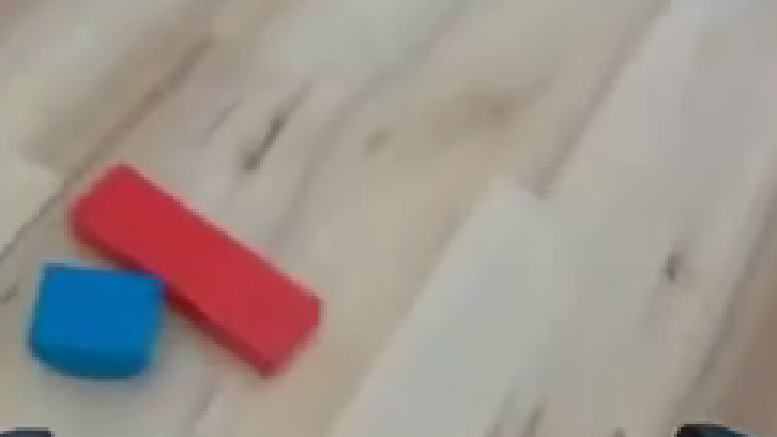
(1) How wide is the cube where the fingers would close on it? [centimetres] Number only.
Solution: 4.1
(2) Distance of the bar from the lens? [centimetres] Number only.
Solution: 35.2
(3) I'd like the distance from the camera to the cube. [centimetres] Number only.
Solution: 33.3
